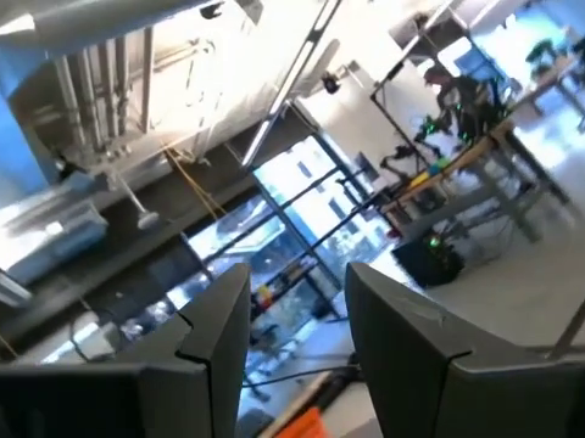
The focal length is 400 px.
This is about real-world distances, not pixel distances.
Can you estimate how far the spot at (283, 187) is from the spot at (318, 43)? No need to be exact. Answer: About 1.8 m
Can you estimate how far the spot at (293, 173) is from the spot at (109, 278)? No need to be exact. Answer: About 2.5 m
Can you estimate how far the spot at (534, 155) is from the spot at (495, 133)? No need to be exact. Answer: About 0.8 m
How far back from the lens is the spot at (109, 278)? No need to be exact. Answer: About 4.3 m
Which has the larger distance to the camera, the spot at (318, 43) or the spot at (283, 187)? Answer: The spot at (283, 187)
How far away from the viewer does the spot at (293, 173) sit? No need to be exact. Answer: About 5.0 m
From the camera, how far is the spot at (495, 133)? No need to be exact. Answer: About 3.7 m
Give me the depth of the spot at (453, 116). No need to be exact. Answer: About 4.0 m
